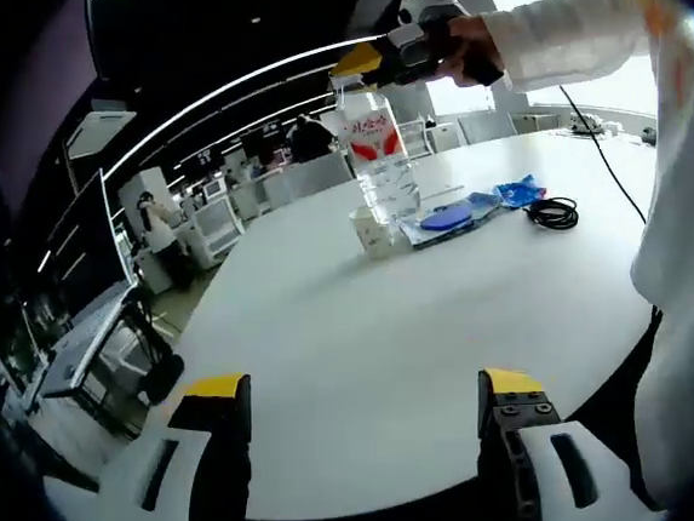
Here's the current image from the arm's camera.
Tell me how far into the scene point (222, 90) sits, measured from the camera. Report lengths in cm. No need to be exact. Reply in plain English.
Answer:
309 centimetres from the camera.
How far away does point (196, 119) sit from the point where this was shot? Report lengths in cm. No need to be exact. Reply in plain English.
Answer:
I'd say 392 centimetres.
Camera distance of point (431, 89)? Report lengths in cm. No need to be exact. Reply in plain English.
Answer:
About 363 centimetres.
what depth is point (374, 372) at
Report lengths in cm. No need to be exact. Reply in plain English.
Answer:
I'd estimate 24 centimetres.
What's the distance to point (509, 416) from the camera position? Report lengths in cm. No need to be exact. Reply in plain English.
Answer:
About 6 centimetres.
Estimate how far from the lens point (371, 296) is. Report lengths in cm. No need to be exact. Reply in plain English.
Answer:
The camera is 35 centimetres from point (371, 296).
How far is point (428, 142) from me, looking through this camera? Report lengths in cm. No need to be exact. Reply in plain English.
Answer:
Its depth is about 316 centimetres.
